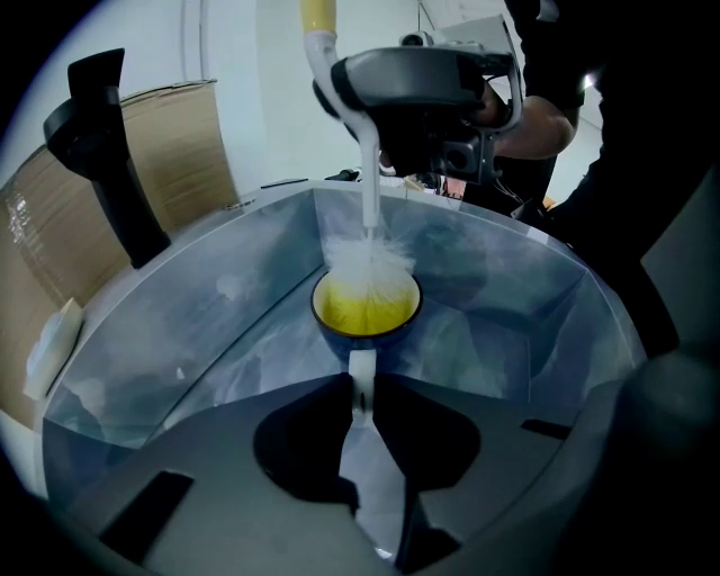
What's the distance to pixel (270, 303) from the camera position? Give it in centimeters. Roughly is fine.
About 22 cm from the camera.
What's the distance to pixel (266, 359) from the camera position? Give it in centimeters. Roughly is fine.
About 17 cm from the camera.
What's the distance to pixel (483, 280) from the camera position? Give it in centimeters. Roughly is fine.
About 17 cm from the camera.
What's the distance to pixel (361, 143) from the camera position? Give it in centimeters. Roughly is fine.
About 7 cm from the camera.
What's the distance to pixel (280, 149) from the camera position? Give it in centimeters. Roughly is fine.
About 44 cm from the camera.
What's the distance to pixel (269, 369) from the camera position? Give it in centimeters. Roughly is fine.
About 16 cm from the camera.
